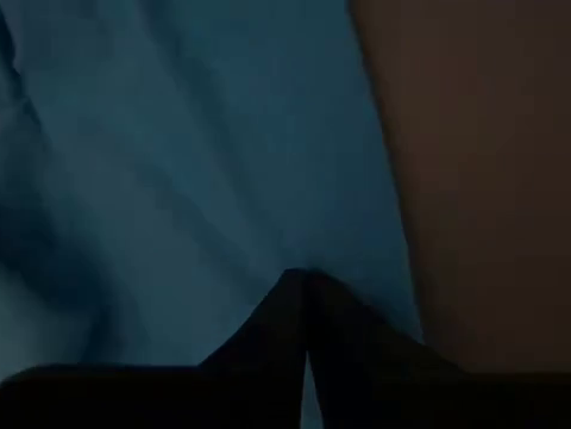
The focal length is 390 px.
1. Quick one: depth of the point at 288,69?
around 103 millimetres
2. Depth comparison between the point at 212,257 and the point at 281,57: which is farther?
the point at 212,257
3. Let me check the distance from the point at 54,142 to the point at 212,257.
around 70 millimetres
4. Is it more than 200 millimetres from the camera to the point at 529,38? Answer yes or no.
no
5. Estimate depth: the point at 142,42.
around 112 millimetres
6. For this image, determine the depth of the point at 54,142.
around 131 millimetres
